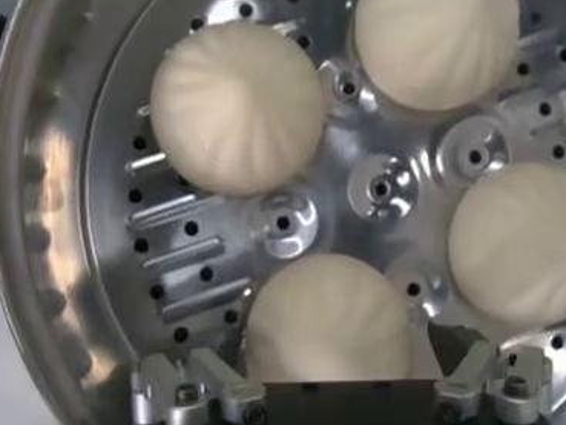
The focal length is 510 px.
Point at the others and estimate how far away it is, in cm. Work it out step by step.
Pixel: (236, 108)
Endpoints: (190, 35), (287, 180)
Apparent size = √((287 - 190)² + (180 - 35)²) = 174 px
Real size ≈ 7.0 cm
Distance from the camera = focal length × real size / apparent size = 510 × 7.0 / 174 = 20.5 cm
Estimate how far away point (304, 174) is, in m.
0.241
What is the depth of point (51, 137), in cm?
20.1
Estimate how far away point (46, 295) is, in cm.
18.1
